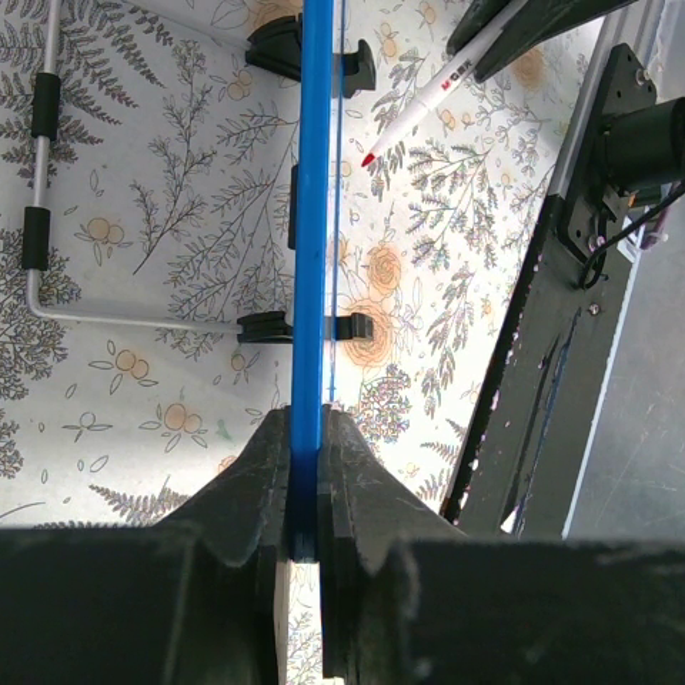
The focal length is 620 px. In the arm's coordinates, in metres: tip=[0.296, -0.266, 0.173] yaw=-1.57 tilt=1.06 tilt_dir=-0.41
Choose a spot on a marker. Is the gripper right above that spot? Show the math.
Marker: pixel (447, 79)
Where the gripper would land: (116, 406)
Offset right in the image ≈ 0.099 m
Offset up in the image ≈ 0.136 m
Image right, in the arm's axes = (cos(yaw), sin(yaw)) = (cos(-1.57), sin(-1.57)) = (0.001, -1.000)
Image up, in the arm's axes = (-sin(yaw), cos(yaw)) = (1.000, 0.001)
Move = offset right × image right + offset up × image up = 0.099 × (0.001, -1.000) + 0.136 × (1.000, 0.001) = (0.136, -0.099) m
Target = tip + move = (0.296, -0.266) + (0.136, -0.099) = (0.432, -0.365) m
Distance to move = √(0.136² + (-0.099)²) = 0.168 m
Lined up (within 0.02 m)? 0.168 ≥ 0.02, so no
